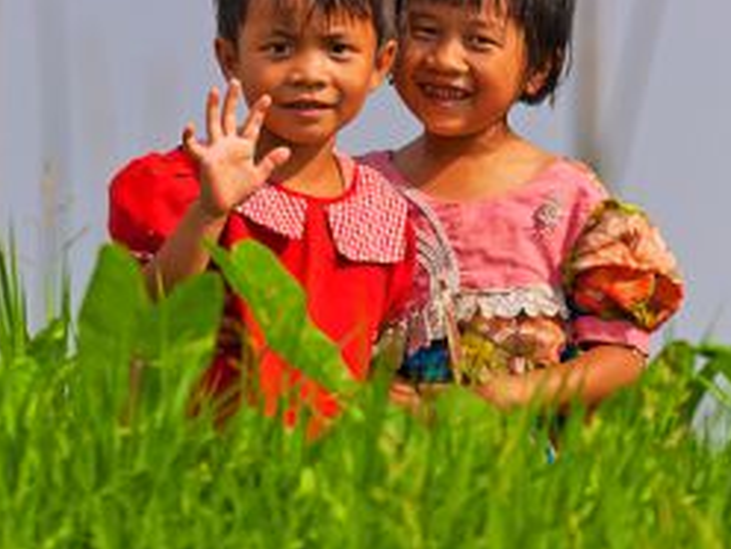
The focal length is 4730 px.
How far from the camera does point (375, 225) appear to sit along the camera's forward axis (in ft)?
17.3

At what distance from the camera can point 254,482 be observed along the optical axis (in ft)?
15.7

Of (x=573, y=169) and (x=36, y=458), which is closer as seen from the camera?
(x=36, y=458)

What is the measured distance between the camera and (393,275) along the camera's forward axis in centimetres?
533

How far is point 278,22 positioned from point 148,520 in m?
0.79

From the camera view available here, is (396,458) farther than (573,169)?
No

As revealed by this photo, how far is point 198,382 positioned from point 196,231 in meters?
0.25

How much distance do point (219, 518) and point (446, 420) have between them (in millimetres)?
407

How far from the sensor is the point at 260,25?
5049mm

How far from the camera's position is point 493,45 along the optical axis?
538cm

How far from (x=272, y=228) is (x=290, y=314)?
0.36 meters

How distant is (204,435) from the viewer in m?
4.76

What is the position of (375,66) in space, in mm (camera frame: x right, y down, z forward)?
(11, -226, 5132)

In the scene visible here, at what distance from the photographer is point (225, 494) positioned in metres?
4.65

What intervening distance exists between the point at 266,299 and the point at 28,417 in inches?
11.5

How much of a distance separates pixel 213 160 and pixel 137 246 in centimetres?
40

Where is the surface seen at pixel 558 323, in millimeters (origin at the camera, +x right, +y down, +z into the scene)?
(223, 56, 5482)

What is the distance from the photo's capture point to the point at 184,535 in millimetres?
4512

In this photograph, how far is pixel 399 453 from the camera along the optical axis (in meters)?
4.75

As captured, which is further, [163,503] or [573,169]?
[573,169]

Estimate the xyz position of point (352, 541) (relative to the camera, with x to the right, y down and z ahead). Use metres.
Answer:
(-0.01, 0.24, 4.32)
